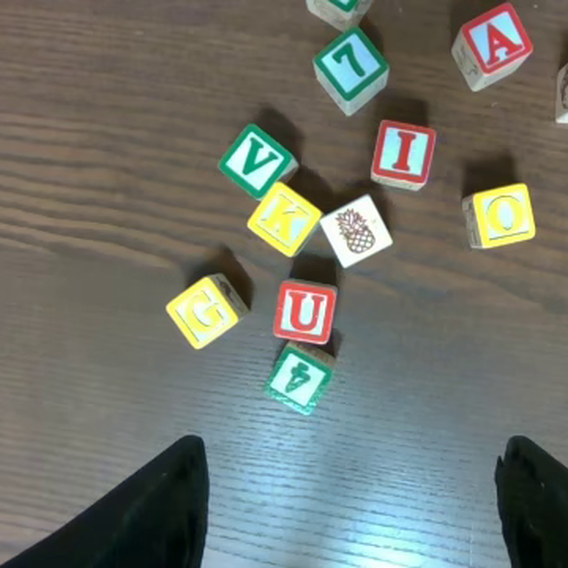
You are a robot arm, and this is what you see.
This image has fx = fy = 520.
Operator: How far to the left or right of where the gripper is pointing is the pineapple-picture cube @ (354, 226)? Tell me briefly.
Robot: Probably 0.3 cm right.
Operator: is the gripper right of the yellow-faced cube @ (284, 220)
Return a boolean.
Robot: true
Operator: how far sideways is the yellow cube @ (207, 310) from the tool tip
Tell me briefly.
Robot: Should be 7.7 cm left.
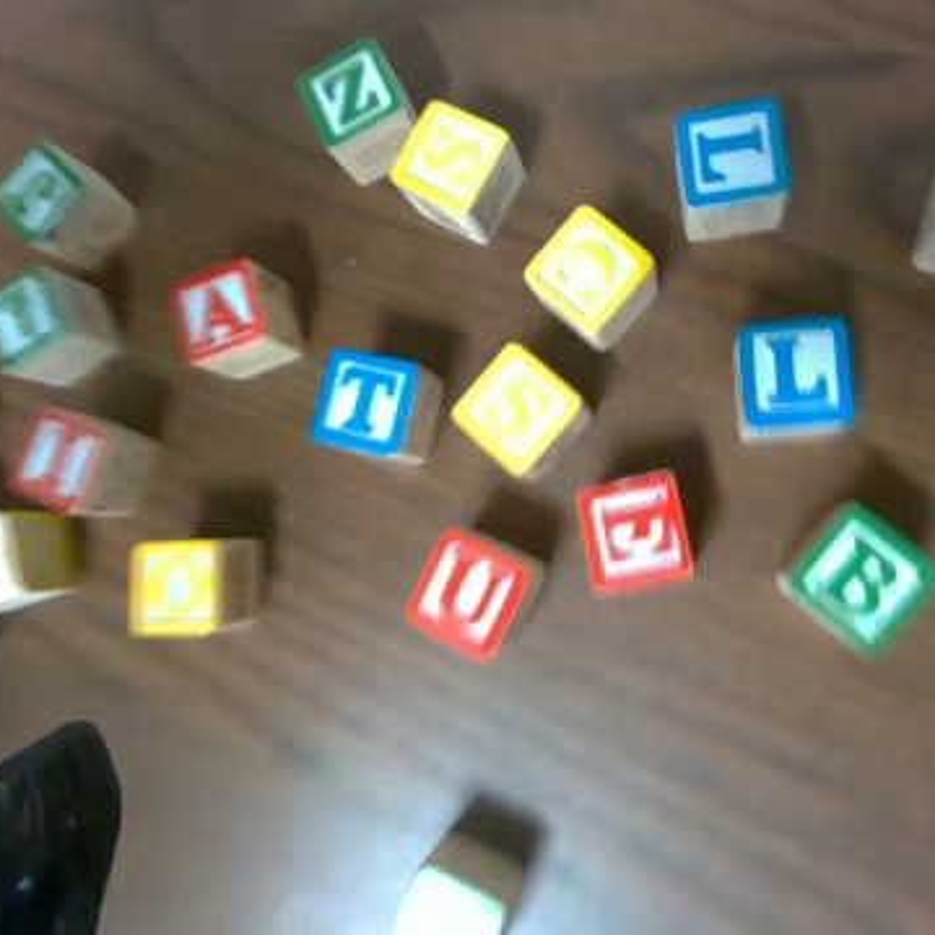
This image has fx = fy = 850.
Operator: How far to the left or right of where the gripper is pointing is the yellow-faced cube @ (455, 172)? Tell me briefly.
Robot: Probably 2.0 cm left.
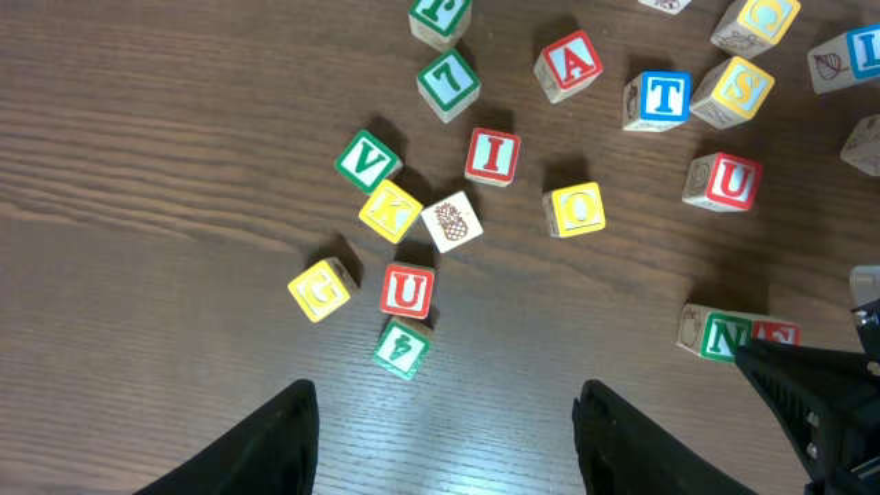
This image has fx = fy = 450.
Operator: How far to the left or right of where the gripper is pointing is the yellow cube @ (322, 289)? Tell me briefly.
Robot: Probably 7.6 cm left.
